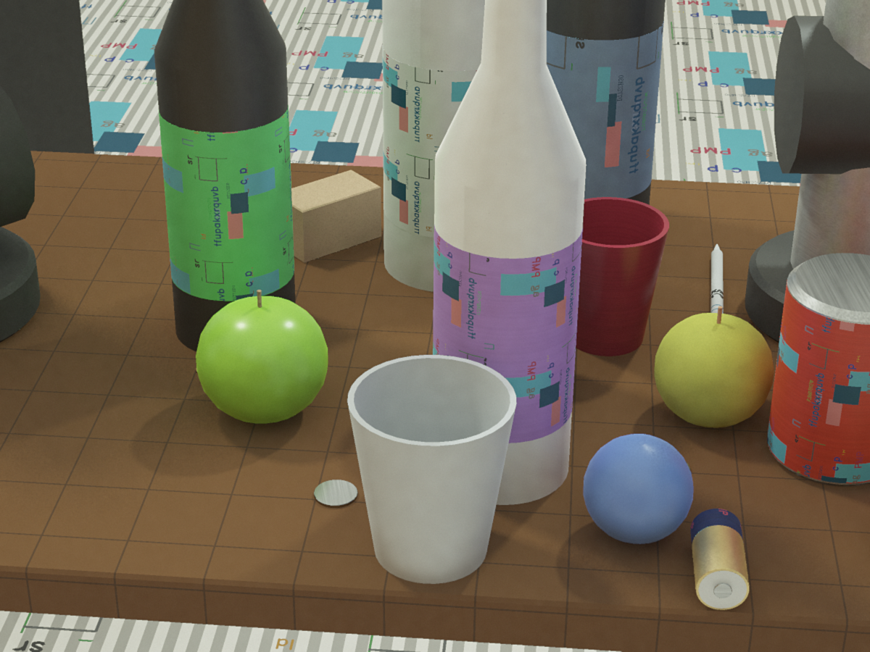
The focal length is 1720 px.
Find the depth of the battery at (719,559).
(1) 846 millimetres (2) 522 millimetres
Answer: (1) 846 millimetres
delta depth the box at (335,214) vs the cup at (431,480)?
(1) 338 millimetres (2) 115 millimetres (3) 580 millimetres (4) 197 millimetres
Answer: (1) 338 millimetres
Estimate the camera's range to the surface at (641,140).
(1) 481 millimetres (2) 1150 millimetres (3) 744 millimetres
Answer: (2) 1150 millimetres
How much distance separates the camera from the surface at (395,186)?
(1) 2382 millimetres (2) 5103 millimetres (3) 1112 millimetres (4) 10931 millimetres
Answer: (3) 1112 millimetres
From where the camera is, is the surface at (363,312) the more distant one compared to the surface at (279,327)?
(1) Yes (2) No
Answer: (1) Yes
